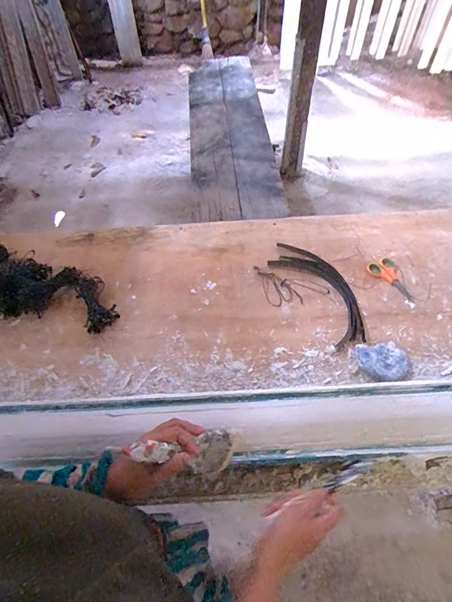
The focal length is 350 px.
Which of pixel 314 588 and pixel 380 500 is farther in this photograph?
pixel 380 500

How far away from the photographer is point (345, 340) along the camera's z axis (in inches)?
26.32

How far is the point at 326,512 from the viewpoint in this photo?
0.44 meters

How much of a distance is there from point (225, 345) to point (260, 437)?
0.20m

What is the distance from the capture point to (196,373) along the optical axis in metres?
0.64

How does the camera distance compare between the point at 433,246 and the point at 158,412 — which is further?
the point at 433,246

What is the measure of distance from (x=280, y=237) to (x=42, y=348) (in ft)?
1.85

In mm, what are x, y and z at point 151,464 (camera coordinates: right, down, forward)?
(-91, 199, 425)

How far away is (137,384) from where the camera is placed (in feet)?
2.06

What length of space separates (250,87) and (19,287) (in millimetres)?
1676

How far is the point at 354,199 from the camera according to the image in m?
2.06

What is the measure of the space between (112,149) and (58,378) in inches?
95.55

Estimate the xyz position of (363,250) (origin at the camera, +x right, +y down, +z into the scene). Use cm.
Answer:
(32.0, -11.8, 80.8)

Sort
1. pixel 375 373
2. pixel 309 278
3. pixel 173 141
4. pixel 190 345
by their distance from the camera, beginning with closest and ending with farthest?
pixel 375 373, pixel 190 345, pixel 309 278, pixel 173 141

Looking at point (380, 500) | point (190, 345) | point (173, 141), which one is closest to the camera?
point (190, 345)

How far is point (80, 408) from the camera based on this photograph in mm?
551

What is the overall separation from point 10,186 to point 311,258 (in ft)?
7.88

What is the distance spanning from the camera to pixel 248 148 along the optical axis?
153.1 centimetres

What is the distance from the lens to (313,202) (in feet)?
6.84

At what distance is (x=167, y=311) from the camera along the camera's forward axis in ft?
2.39

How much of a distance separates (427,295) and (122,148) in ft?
8.11

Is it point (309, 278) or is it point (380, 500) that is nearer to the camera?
point (309, 278)

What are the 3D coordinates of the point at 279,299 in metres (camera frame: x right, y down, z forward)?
(0.113, -0.003, 0.734)
